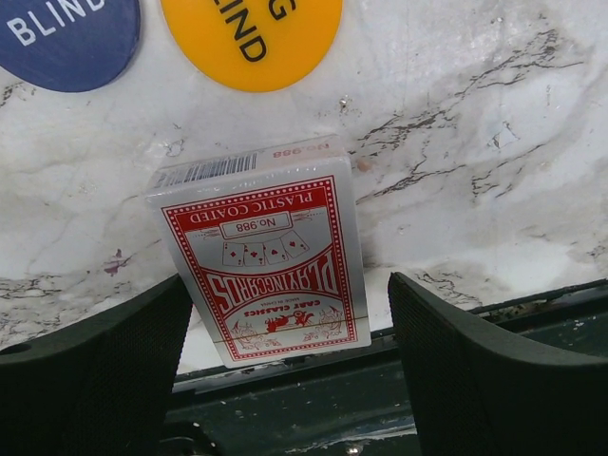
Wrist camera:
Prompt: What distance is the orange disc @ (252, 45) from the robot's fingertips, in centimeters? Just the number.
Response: 8.5

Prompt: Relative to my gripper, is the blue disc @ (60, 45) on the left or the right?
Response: left

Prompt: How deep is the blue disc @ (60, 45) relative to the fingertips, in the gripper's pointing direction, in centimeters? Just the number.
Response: 2.5

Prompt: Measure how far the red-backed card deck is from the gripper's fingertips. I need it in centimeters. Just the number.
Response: 3.7

